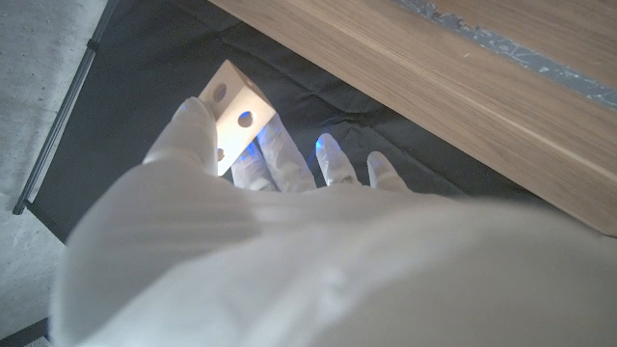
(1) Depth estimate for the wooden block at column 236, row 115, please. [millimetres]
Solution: 116 millimetres
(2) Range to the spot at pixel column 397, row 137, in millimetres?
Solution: 460 millimetres
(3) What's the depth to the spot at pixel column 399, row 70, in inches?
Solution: 12.7 inches
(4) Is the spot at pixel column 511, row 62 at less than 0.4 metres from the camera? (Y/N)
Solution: Y
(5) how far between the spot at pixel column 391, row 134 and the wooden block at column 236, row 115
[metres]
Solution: 0.417 metres
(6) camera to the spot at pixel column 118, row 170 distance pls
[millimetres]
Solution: 625 millimetres
